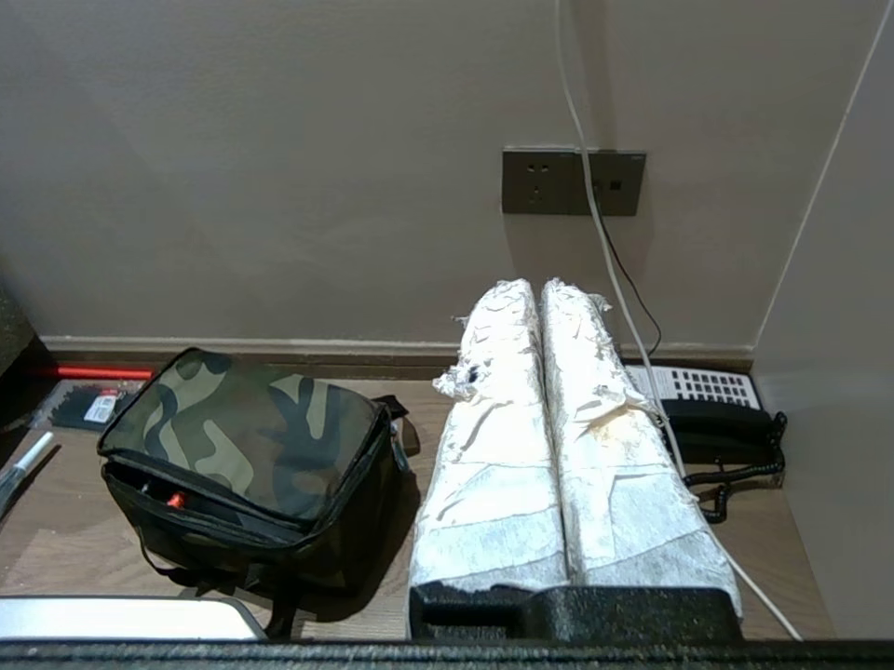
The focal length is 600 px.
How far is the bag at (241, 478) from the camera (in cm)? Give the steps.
Physical size ≈ 36.1 cm
Edges: (98, 443), (390, 516)
Size in the image = √((390 − 98)² + (516 − 443)²) = 301 px
Depth = focal length × physical size / size in the image = 600 × 36.1 / 301 = 72.0 cm
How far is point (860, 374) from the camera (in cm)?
67.1
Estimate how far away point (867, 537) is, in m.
0.657
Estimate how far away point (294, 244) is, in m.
0.848
